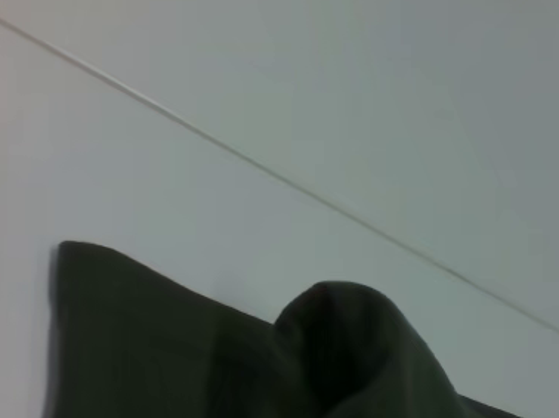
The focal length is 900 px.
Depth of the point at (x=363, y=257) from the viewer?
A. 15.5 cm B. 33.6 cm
B
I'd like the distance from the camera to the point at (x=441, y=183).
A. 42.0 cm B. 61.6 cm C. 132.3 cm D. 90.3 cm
A
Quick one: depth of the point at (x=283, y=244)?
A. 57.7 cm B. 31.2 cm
B
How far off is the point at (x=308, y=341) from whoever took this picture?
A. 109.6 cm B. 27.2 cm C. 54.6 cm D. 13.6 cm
B
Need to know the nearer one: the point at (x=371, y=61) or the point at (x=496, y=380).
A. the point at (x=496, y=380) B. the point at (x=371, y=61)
A
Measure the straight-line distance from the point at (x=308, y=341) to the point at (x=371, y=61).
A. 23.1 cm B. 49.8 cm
A
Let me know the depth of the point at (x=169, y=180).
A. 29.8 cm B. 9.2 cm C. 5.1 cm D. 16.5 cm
A
